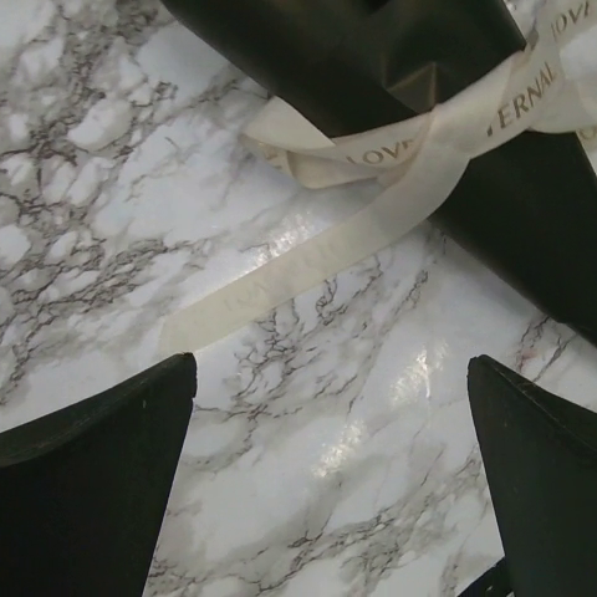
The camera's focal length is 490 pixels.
### Toward which side of the image, left or right, must the marble @ (111, 202) move to be horizontally centred?
Right

### Toward which side edge of the image should the cream ribbon @ (419, 156) be moved to line up with the gripper?
Left

### is the wrapper @ (362, 65) to the right of the robot's gripper? True or false?
True

